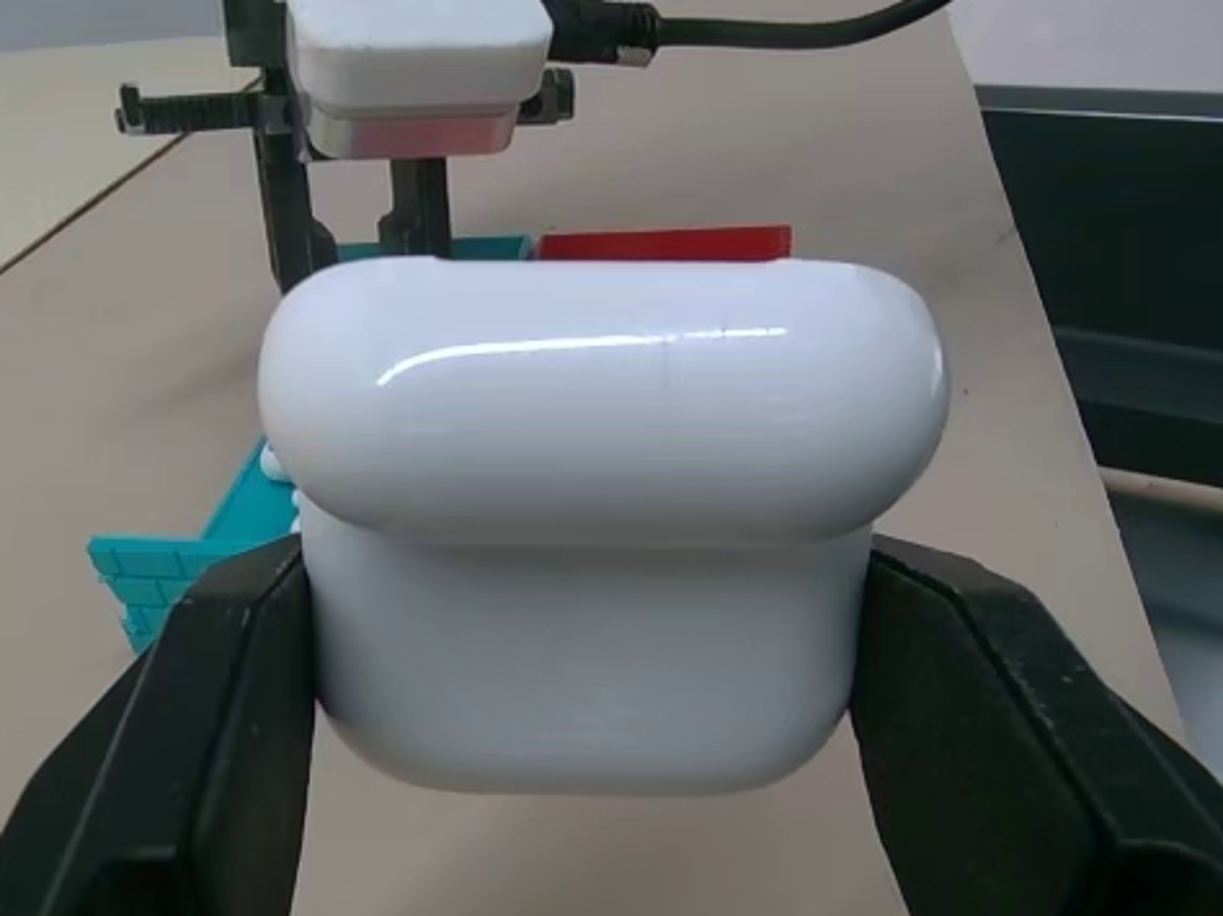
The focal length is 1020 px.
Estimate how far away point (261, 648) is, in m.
0.078
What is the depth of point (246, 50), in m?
0.223
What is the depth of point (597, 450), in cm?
6.9
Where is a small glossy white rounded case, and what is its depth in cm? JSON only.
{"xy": [594, 486], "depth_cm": 7.0}
